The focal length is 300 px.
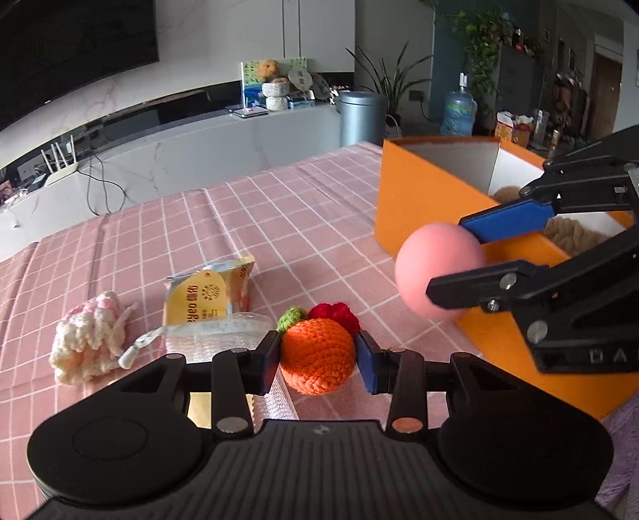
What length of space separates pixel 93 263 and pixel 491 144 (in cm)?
54.5

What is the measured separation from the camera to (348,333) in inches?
5.54

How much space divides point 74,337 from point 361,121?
1.472 m

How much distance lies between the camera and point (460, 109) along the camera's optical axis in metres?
1.908

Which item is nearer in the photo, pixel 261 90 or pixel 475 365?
pixel 475 365

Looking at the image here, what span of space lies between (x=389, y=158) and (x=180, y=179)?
127.9 cm

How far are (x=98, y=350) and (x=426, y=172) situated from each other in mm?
298

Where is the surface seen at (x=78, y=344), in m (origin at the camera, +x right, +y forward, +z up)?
(-0.186, 0.165, -0.058)

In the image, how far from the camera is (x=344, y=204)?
1.290 feet

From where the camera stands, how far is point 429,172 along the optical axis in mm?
214

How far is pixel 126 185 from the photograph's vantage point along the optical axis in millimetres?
1117

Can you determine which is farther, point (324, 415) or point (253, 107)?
point (253, 107)

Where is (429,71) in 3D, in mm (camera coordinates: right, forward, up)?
(842, 1834, 1528)

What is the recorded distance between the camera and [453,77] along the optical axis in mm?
1934

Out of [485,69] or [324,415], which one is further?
[485,69]

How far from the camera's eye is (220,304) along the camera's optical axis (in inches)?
8.48

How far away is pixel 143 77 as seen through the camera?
104.8 centimetres

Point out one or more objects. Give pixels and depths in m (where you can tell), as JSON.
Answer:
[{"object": "yellow snack packet", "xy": [208, 296], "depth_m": 0.217}, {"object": "ball", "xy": [435, 268], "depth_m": 0.129}, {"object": "pink checked cloth", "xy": [239, 220], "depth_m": 0.368}, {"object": "clear mesh pouch", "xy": [215, 336]}, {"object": "orange crocheted fruit", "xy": [317, 355], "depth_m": 0.127}, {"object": "grey bin", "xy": [361, 118], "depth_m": 1.341}]
